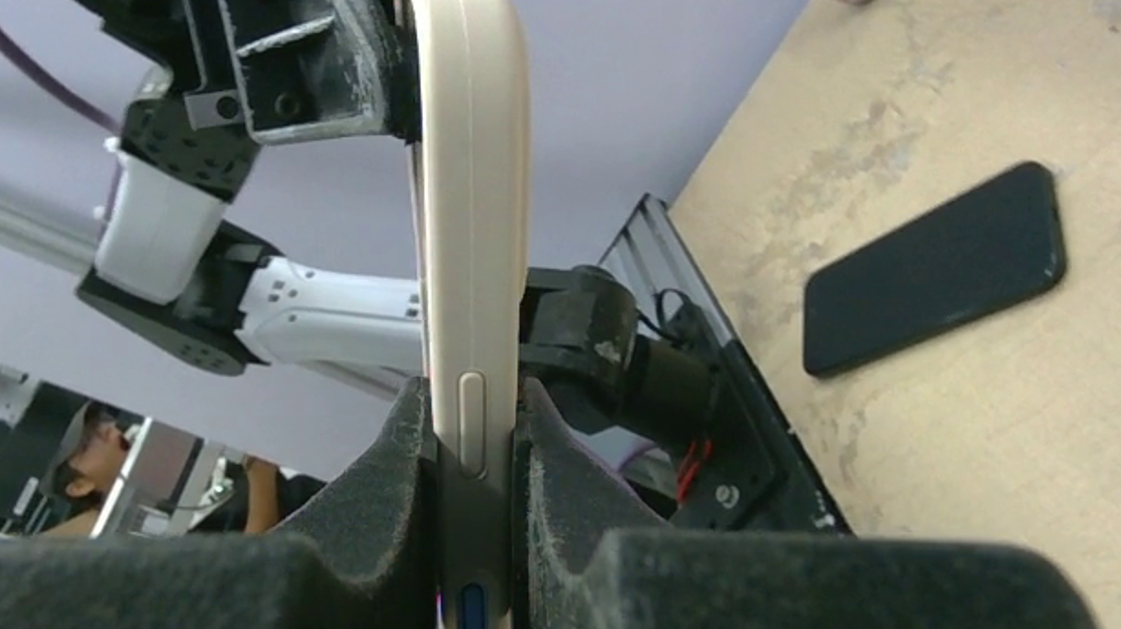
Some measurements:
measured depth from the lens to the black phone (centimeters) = 37.6
